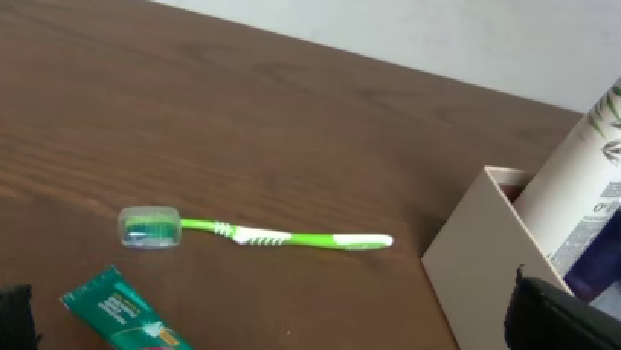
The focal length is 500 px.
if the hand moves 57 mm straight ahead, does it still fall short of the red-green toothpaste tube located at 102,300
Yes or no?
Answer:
yes
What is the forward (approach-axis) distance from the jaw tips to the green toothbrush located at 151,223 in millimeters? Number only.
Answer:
179
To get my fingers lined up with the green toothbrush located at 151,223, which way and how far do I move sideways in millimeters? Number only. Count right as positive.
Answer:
-68
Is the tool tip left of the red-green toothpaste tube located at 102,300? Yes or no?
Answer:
no
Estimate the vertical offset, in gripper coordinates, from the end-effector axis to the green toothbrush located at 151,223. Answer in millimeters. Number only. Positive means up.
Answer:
-114
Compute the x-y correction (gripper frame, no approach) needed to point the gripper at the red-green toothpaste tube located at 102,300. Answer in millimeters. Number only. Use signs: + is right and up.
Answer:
(-83, -120)
